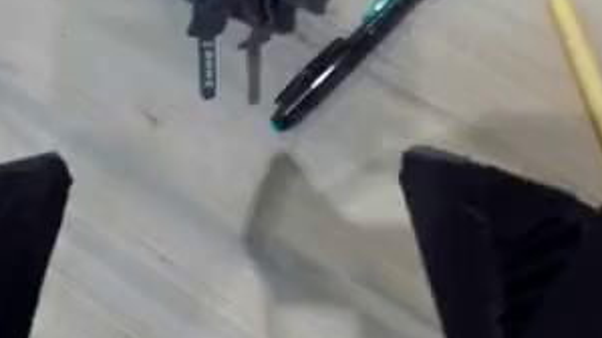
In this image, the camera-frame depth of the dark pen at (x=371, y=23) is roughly 36 centimetres.
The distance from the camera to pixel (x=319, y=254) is 38 centimetres.
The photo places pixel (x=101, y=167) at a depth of 40 centimetres.
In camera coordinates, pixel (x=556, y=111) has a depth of 36 centimetres.
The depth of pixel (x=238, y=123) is 39 centimetres.
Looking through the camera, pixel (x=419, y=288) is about 37 centimetres away.
